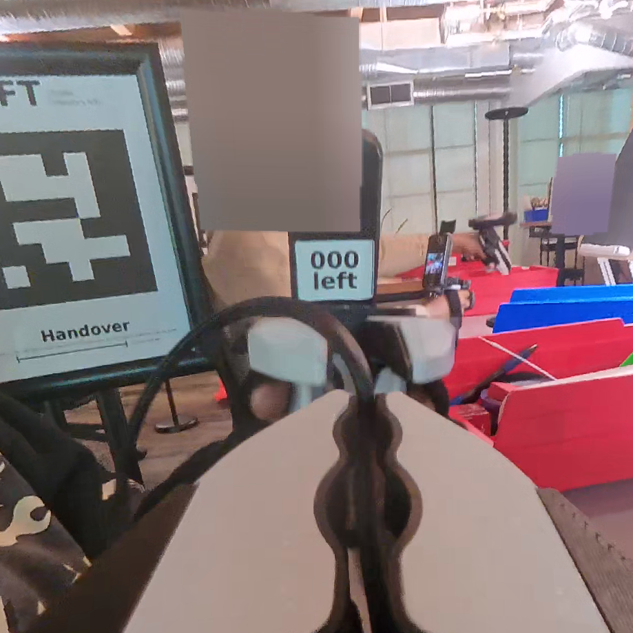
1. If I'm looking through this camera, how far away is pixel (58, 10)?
Roughly 461.5cm.
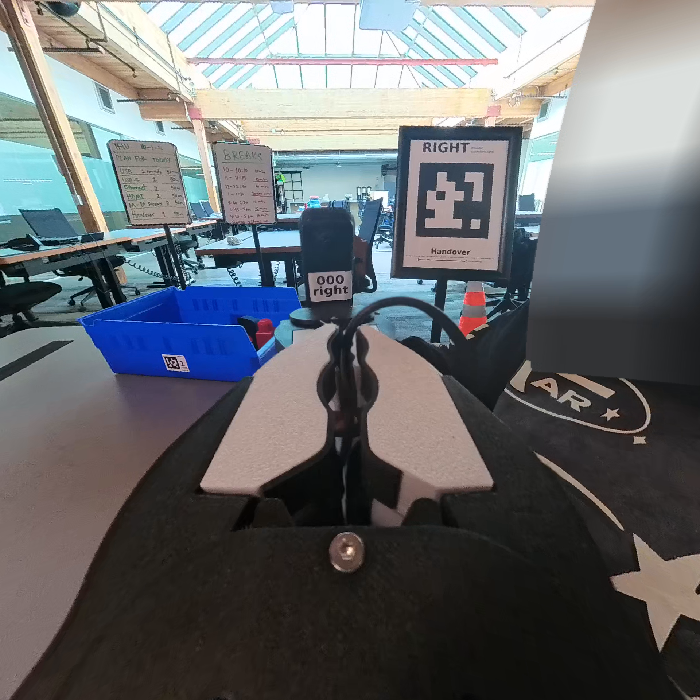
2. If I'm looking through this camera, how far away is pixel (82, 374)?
Roughly 50.8cm.
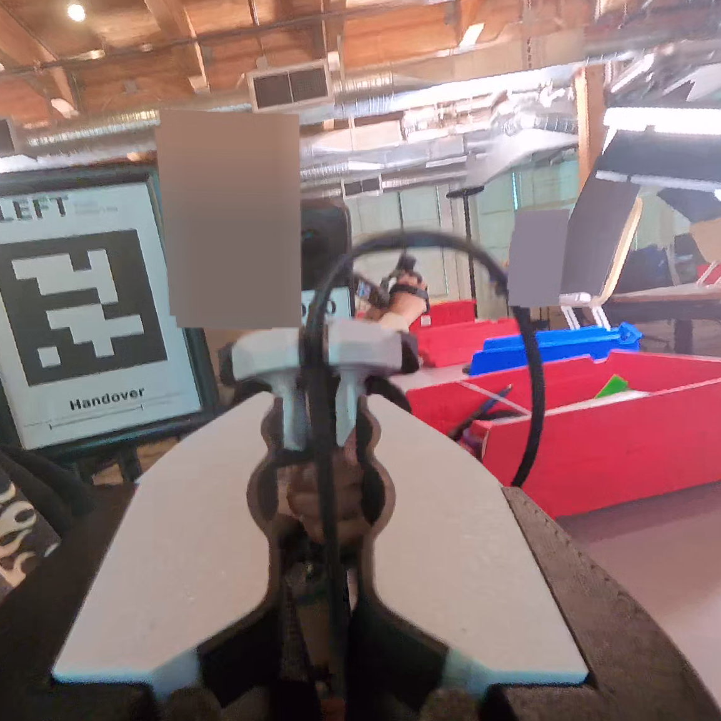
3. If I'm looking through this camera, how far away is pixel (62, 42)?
Roughly 425.6cm.
